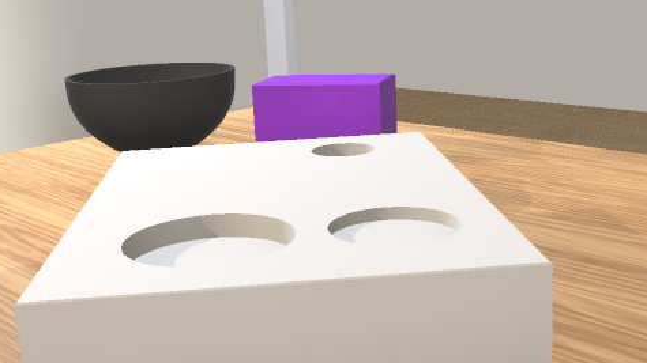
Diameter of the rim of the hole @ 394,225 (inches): 1.5
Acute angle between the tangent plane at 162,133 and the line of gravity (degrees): 39
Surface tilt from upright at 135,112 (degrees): 14
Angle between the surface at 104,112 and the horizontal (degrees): 76
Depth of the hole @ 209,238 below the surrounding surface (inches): 0.3
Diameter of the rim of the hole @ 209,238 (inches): 1.9
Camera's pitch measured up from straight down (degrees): 76
